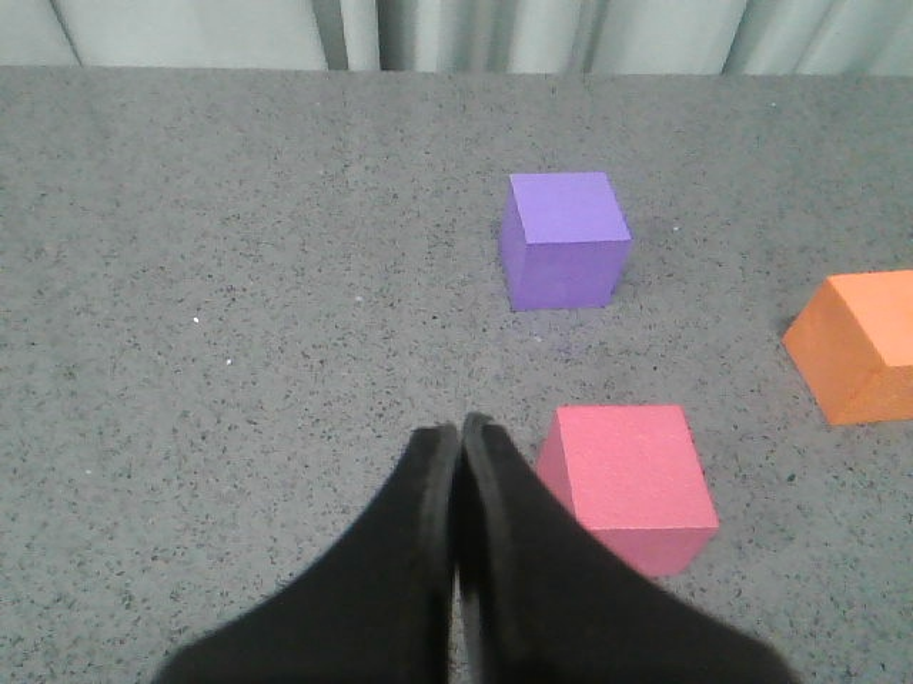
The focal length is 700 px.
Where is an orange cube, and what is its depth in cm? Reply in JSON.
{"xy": [848, 342], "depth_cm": 37.4}
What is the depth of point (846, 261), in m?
0.483
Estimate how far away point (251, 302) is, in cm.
42.5
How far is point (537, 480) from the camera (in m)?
0.097
